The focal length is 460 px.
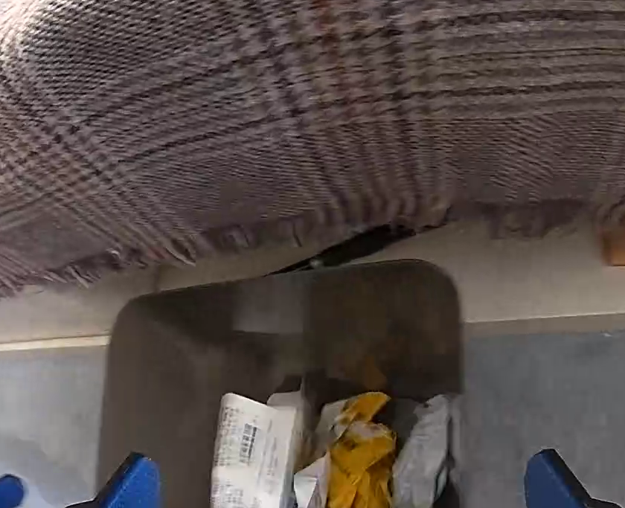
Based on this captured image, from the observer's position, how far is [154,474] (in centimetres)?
10.1

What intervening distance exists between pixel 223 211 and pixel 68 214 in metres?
0.08

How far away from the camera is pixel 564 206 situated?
16.7 centimetres

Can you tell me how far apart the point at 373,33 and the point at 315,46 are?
16 millimetres

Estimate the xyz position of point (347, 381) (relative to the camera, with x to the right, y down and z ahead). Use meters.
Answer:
(0.015, 0.054, 0.189)

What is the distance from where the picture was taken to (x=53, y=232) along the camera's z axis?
21.1 cm

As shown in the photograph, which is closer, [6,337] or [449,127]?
[449,127]

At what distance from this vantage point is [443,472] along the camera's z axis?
0.16 meters

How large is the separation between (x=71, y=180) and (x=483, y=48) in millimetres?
159

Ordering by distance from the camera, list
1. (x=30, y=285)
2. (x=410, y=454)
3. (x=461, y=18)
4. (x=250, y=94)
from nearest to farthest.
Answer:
(x=461, y=18)
(x=250, y=94)
(x=410, y=454)
(x=30, y=285)

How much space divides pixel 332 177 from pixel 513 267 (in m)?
0.25

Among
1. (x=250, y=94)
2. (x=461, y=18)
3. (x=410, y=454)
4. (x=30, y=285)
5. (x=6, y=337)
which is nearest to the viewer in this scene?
(x=461, y=18)

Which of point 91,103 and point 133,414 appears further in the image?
point 133,414

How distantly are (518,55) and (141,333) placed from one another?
0.22 m

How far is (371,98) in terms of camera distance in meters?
0.13

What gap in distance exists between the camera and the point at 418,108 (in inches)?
5.30

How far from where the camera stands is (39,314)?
1.747 feet

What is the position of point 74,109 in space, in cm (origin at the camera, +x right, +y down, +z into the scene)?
(-8.0, -5.2, 13.6)

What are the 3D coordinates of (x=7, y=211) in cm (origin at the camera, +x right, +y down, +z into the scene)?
(-14.9, -2.7, 19.0)

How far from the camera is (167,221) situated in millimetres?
205

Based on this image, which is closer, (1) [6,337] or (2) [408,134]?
(2) [408,134]

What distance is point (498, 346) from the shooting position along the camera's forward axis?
37.3 centimetres

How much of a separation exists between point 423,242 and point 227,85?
28.5 cm
